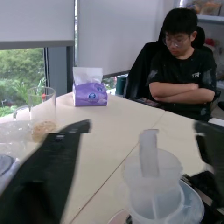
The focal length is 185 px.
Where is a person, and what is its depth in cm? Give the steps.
Position in the image: (180, 70)
Endpoints: (156, 53), (215, 70)
Span in the image = sqrt((215 - 156)**2 + (70 - 53)**2) = 61 px
Real span ~ 35.7 cm
Depth = focal length * real span / span in the image = 185 * 35.7 / 61 = 108.3 cm
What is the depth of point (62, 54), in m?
0.914
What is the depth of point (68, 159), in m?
0.077
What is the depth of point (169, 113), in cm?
71.0
